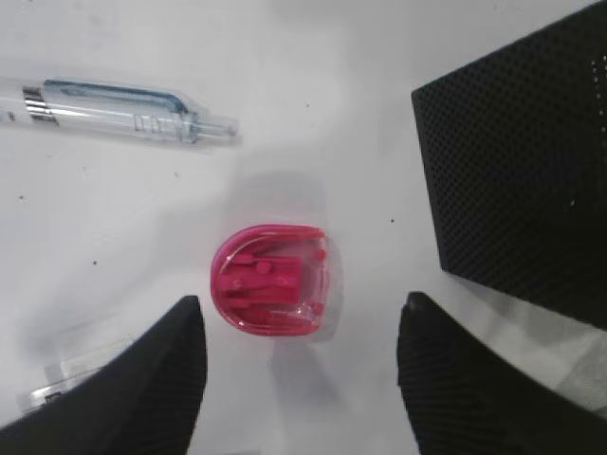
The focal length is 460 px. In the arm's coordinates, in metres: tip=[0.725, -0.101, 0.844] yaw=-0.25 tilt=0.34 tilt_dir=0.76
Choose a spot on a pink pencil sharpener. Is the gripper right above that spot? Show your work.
Pink pencil sharpener: pixel (270, 269)
Spot straight below the gripper: (278, 269)
Gap right in the picture ≈ -0.002 m
Gap up in the picture ≈ 0.000 m
Picture right, in the arm's axes = (cos(yaw), sin(yaw)) = (cos(-0.25), sin(-0.25)) = (0.969, -0.247)
Picture up, in the arm's axes = (-sin(yaw), cos(yaw)) = (0.247, 0.969)
Move = gap right × picture right + gap up × picture up = -0.002 × (0.969, -0.247) + 0.000 × (0.247, 0.969) = (-0.002, 0.000) m
Goal = tip + move = (0.725, -0.101) + (-0.002, 0.000) = (0.723, -0.101) m
Distance to move = √((-0.002)² + 0.000²) = 0.002 m
Lined up (within 0.02 m)? 0.002 < 0.02, so yes
